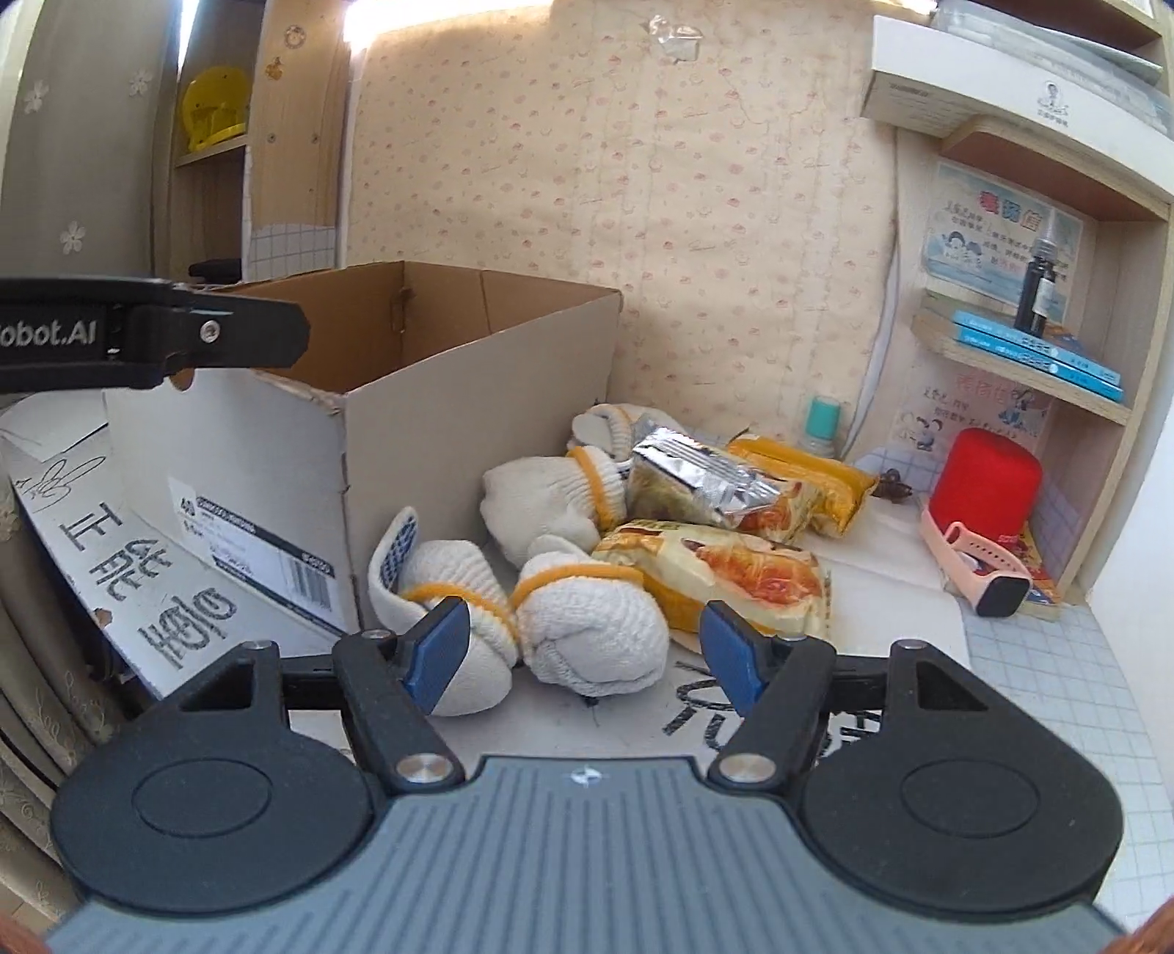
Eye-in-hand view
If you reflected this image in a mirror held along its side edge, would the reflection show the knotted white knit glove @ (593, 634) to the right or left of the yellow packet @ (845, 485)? right
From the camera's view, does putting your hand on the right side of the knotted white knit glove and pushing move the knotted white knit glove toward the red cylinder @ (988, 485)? no
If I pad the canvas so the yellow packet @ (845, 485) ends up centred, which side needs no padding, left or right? left
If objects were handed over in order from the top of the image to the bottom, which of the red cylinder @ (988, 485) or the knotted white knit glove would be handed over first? the red cylinder
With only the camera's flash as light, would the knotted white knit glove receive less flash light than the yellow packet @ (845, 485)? no
